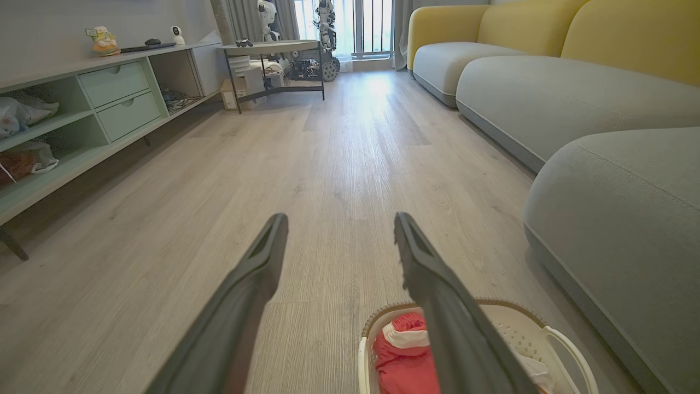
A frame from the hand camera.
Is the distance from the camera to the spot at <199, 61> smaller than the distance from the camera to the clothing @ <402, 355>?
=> no
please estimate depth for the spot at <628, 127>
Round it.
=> 2 ft
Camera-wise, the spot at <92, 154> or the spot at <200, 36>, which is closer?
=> the spot at <92, 154>
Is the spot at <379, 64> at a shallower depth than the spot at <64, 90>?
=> no
